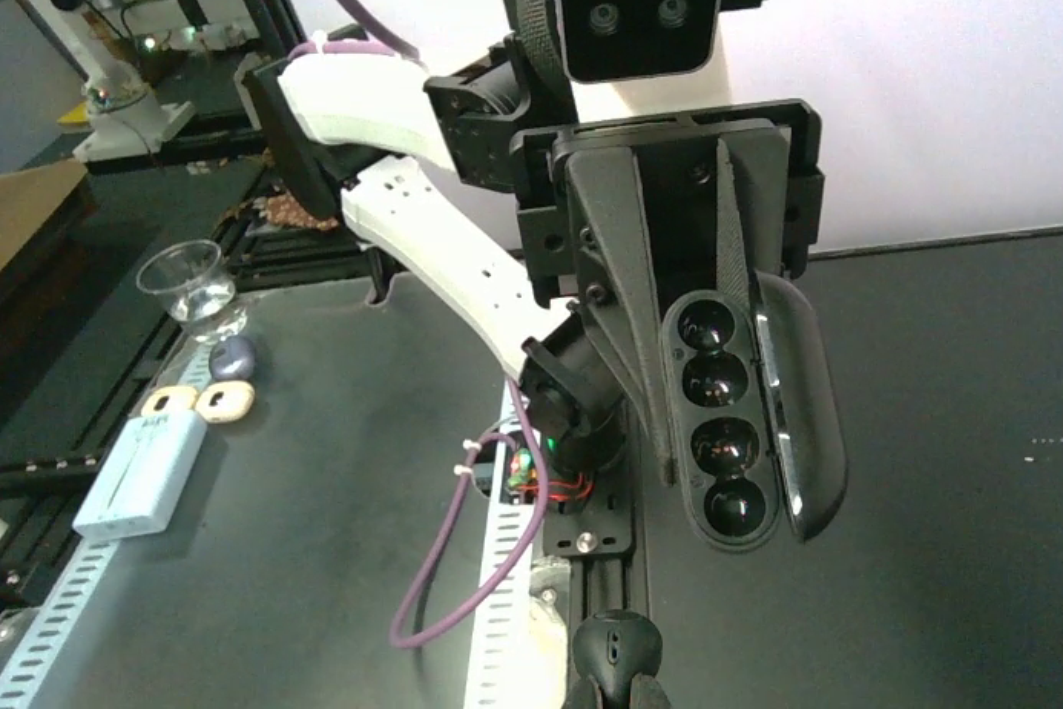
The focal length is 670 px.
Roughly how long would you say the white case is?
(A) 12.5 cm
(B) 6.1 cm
A

